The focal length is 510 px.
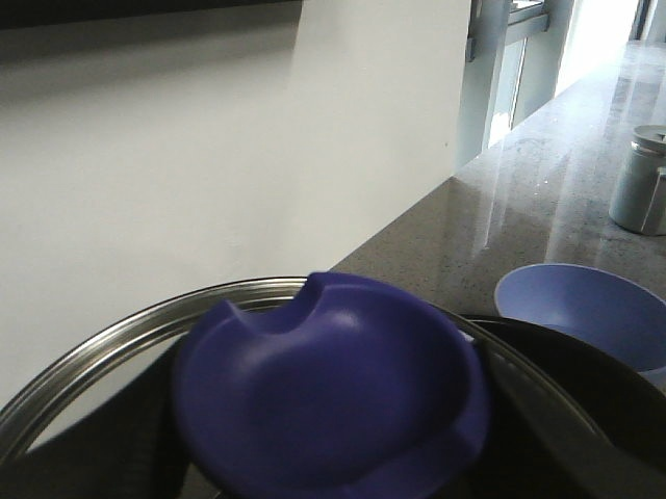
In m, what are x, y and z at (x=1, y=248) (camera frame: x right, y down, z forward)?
(-0.181, 0.011, 0.282)

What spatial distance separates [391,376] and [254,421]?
0.026 metres

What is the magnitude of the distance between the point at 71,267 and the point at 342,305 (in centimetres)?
27.2

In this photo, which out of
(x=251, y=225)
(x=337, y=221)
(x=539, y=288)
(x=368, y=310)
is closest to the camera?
(x=368, y=310)

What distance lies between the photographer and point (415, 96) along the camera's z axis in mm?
647

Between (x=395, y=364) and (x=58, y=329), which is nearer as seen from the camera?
(x=395, y=364)

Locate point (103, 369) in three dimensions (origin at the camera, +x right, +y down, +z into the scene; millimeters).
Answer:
(-72, 44, 163)

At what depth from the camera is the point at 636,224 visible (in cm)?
67.6

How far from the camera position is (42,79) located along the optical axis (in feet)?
0.896

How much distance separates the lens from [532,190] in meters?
0.794

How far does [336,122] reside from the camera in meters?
0.516

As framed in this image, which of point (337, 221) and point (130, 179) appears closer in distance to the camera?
point (130, 179)

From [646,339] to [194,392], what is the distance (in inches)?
18.42

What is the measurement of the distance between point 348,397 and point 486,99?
1643 mm

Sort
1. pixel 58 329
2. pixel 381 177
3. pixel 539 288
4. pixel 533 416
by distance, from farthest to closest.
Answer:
pixel 381 177 > pixel 539 288 > pixel 58 329 > pixel 533 416

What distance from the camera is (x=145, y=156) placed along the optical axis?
0.340 meters

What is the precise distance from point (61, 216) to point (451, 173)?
64.2cm

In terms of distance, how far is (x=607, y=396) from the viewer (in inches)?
11.42

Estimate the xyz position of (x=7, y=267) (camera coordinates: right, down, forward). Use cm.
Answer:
(-18.1, 2.2, 28.8)

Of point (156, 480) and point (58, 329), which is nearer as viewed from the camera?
point (156, 480)

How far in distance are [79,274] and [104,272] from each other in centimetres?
1.7

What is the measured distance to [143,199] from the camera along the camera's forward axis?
34.8cm

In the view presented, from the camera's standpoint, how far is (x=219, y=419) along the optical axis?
3.33 inches
